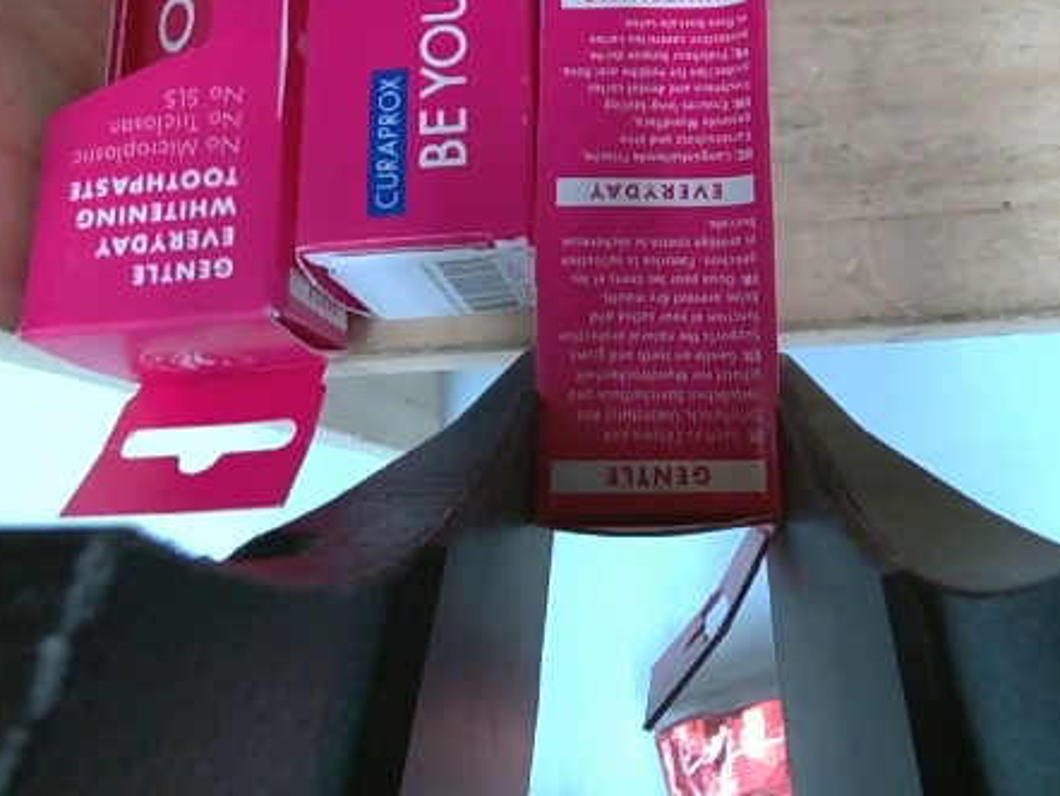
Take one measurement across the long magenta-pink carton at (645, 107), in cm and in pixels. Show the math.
Real size ≈ 3.2 cm
Opposite edges: (540, 109), (768, 105)
Size in pixels = √((768 - 540)² + (109 - 105)²) = 228 px
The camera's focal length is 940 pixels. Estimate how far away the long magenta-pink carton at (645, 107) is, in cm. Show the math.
Distance from the camera = focal length × real size / size in pixels = 940 × 3.2 / 228 = 13.2 cm
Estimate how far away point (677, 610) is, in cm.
34.9
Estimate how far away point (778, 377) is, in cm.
12.6
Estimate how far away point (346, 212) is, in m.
0.13
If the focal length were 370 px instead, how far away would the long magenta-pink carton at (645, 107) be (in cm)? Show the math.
Distance from the camera = focal length × real size / size in pixels = 370 × 3.2 / 228 = 5.2 cm
